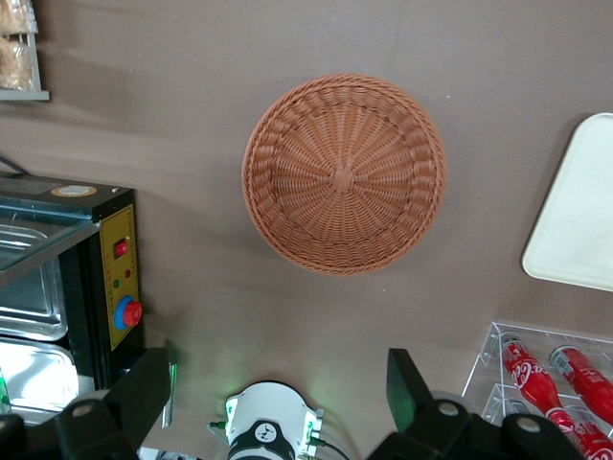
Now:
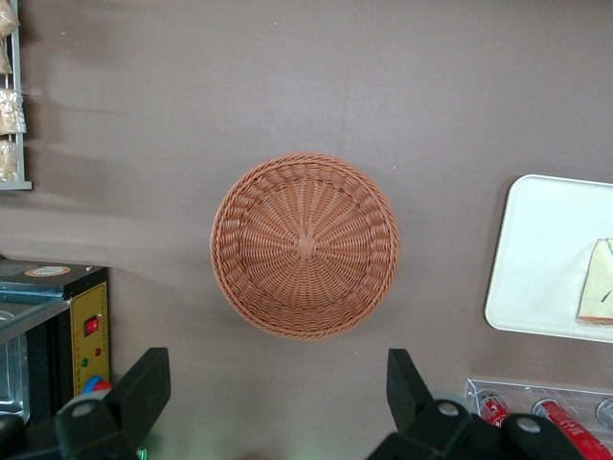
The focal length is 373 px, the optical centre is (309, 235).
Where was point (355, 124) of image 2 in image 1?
[411, 41]
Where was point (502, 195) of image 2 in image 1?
[565, 135]
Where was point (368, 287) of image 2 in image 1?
[405, 226]
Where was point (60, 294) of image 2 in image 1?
[89, 217]
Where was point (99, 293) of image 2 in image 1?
[126, 216]
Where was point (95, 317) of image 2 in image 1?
[123, 240]
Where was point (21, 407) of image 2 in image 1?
[59, 320]
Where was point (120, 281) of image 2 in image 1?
[146, 204]
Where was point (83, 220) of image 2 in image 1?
[106, 138]
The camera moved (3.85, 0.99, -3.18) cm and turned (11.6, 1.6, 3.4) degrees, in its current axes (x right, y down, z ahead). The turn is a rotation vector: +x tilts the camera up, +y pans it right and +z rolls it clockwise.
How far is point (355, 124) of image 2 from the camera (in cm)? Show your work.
In image 1: (411, 41)
Lens distortion: small
Without the rotation = (411, 41) rotated by (-11.6, -1.6, -3.4) degrees = (384, 125)
Disparity in x = 384 - 355 = 29 px
Pixels from centre = 384 - 309 = 75 px
Depth = (focal length * move right - pixels from centre * move ahead) / disparity = (373 * 3.85 - 75 * (-3.18)) / 29 = (1436.05 - (-238.5)) / 29 = 1674.55 / 29 = 57.7 cm
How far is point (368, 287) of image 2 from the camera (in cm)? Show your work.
In image 1: (405, 226)
Lens distortion: small
Without the rotation = (405, 226) rotated by (-11.6, -1.6, -3.4) degrees = (397, 297)
Disparity in x = 397 - 368 = 29 px
Pixels from centre = 397 - 309 = 88 px
Depth = (focal length * move right - pixels from centre * move ahead) / disparity = (373 * 3.85 - 88 * (-3.18)) / 29 = (1436.05 - (-279.84)) / 29 = 1715.89 / 29 = 59.2 cm
